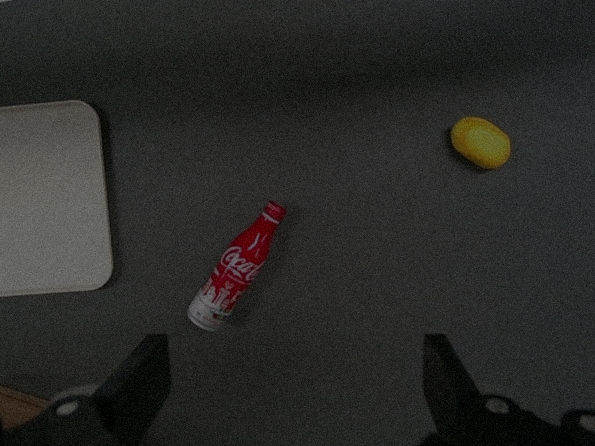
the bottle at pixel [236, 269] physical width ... 5.2 cm.
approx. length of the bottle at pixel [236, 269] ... 19.1 cm.
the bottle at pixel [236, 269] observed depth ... 55.6 cm.
